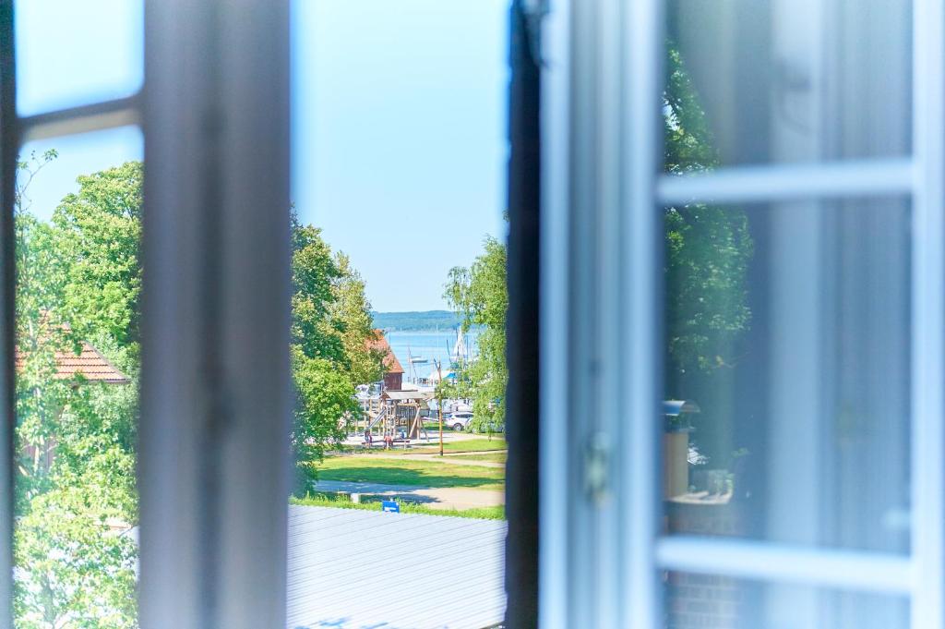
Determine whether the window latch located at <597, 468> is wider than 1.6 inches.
no
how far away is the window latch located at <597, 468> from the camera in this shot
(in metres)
1.54 metres
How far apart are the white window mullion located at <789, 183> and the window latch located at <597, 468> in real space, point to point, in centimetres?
39 centimetres
